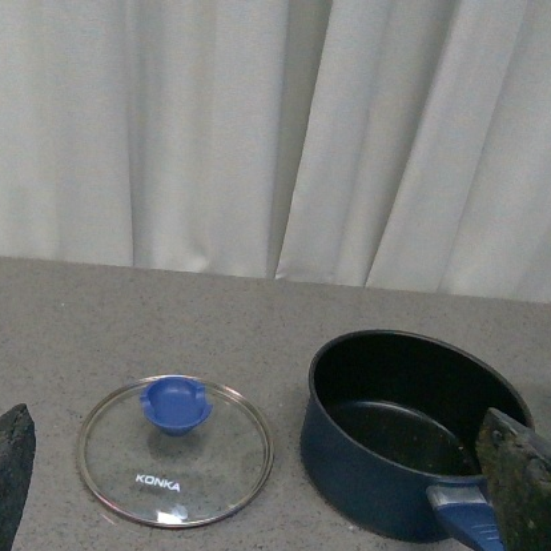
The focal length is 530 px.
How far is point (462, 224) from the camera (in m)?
0.68
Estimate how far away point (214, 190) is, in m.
0.66
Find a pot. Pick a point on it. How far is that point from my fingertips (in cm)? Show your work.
Where the fingertips would meet: pixel (256, 424), depth ~ 10.2 cm
Pot: pixel (399, 402), depth ~ 51.2 cm
Ahead = object depth - fingertip depth = 51.2 - 10.2 = 41.0 cm
Right of the fingertips ~ 18.0 cm
Down from the fingertips ~ 5.4 cm
Total distance = sqrt(ahead**2 + right**2 + down**2) = sqrt(41.0**2 + 18.0**2 + 5.4**2) = 45.1 cm
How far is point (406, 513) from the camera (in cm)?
37.7
